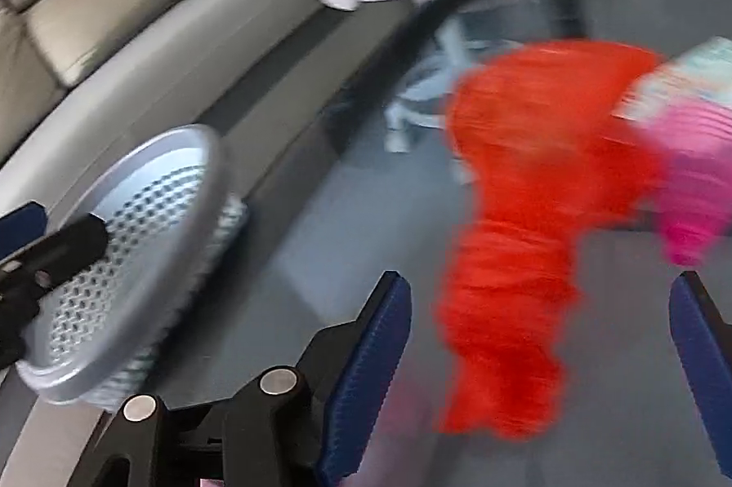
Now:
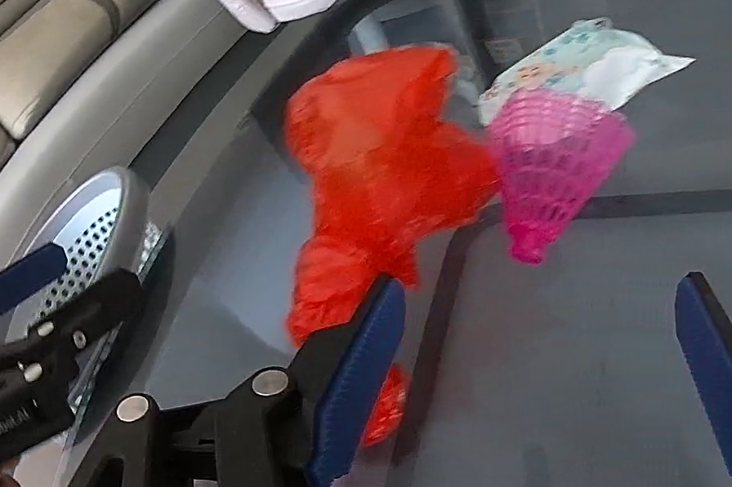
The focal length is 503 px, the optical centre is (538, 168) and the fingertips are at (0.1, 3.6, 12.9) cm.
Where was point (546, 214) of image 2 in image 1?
[700, 219]
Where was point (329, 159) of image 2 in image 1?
[518, 141]
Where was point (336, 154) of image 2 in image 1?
[528, 137]
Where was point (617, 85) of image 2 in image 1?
out of view
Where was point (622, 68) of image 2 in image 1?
out of view
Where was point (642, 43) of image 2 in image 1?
out of view
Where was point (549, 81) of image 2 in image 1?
[701, 93]
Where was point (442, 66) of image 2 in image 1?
[637, 64]
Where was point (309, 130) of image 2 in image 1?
[492, 111]
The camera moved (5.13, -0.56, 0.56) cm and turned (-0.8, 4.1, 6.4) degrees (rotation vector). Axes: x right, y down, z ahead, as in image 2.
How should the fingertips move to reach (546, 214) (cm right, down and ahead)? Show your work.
In image 1: (700, 219)
Lens distortion: small
With the camera's turn undone = (700, 219) rotated by (0.8, -4.1, -6.4) degrees = (665, 195)
Shift in x = 665 - 546 = 119 px
Pixels from centre = 665 - 538 = 127 px
Depth = (focal length · move right - pixels from centre · move ahead) / shift = (503 · 5.13 - 127 · 0.56) / 119 = (2580.39 - 71.12) / 119 = 2509.27 / 119 = 21.1 cm
Right of the camera = (x - centre x) · depth / focal length = (546 - 538) · 21.1 / 503 = 0.3 cm
Down from the camera = (y - centre y) · depth / focal length = (214 - 168) · 21.1 / 503 = 1.9 cm
From the fingertips = (right, down, depth) - fingertips = (0.3, 1.9, 21.1) - (0.1, 3.6, 12.9) = (0.2, -1.7, 8.2) cm
Is that point where the fingertips would close? no
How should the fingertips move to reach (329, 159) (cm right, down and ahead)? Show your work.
In image 1: (518, 141)
Lens distortion: too large to triangulate
Depth ≈ 16.0 cm
Right of the camera ≈ -7.1 cm
Down from the camera ≈ -0.3 cm
From the fingertips = (right, down, depth) - fingertips = (-7.1, -0.3, 16.0) - (0.1, 3.6, 12.9) = (-7.2, -3.9, 3.1) cm
Is that point where the fingertips would close? no
